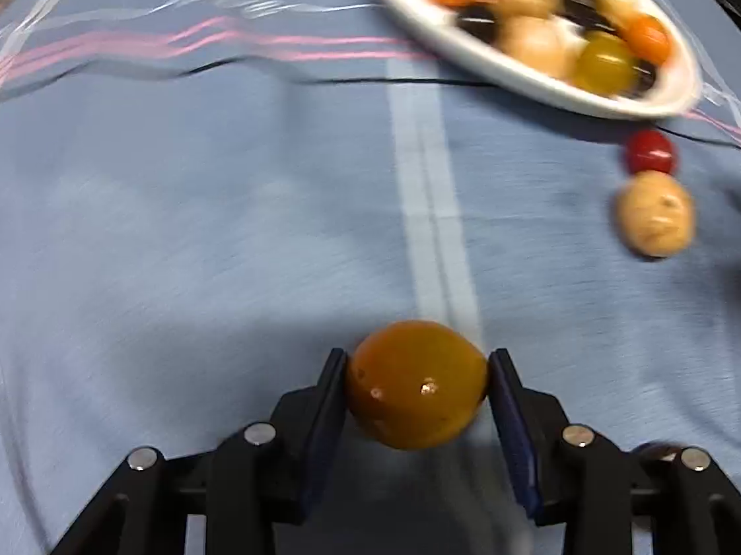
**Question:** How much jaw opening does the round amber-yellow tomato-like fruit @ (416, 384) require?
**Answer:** 0.038 m.

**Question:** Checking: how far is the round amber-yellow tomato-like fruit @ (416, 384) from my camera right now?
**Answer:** 0.099 m.

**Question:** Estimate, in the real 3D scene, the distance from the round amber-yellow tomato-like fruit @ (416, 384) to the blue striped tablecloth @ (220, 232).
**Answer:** 0.101 m.

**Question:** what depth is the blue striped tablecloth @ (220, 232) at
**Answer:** 0.148 m.

